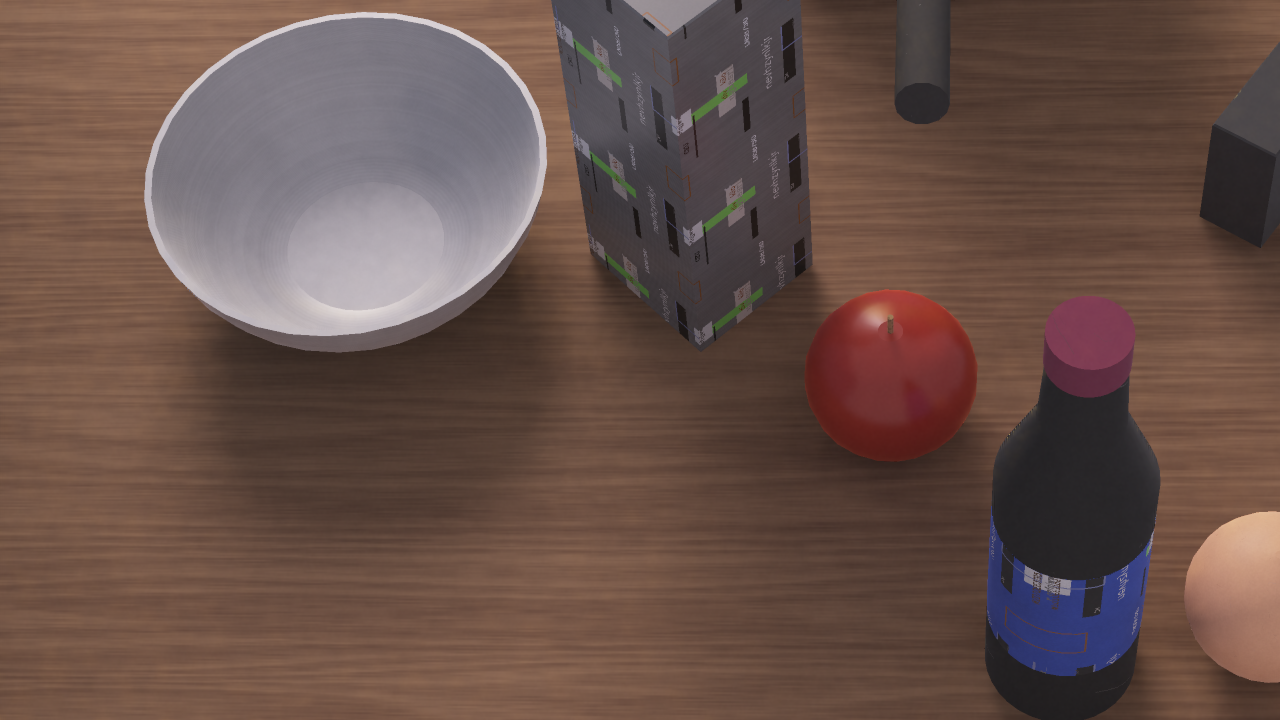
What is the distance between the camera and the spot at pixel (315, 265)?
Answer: 1.29 meters
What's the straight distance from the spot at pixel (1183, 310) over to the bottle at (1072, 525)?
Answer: 0.25 meters
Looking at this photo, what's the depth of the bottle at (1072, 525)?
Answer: 1.02 meters
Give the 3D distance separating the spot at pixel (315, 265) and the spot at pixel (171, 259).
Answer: 0.08 meters
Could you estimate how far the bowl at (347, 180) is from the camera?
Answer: 1.32 meters
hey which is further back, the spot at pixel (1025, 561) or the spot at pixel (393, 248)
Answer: the spot at pixel (393, 248)
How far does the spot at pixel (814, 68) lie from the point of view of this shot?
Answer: 1.34 meters
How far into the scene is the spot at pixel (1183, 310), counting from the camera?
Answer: 1.25 meters
